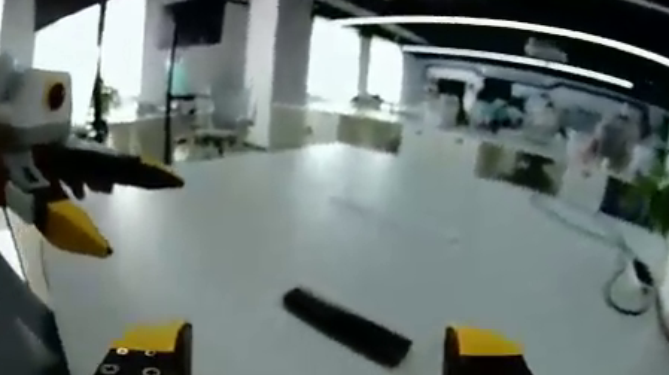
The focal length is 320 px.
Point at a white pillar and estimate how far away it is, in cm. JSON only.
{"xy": [280, 12], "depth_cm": 369.4}
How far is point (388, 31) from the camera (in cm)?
470.1
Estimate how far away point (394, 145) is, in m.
3.338
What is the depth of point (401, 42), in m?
4.693
